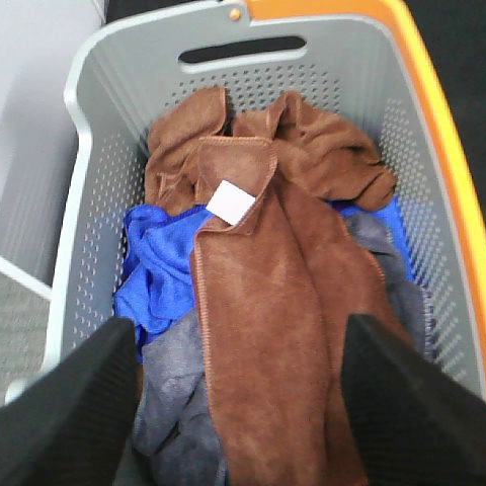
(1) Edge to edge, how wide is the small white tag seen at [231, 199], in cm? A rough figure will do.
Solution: 3 cm
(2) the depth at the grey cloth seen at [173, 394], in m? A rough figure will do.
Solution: 0.38 m
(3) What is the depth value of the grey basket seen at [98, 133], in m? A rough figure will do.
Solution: 0.42 m
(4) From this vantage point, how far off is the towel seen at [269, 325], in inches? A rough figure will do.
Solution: 14 in
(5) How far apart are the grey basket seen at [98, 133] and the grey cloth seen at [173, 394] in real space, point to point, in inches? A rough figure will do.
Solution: 9 in
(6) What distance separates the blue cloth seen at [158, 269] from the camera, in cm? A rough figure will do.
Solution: 42 cm
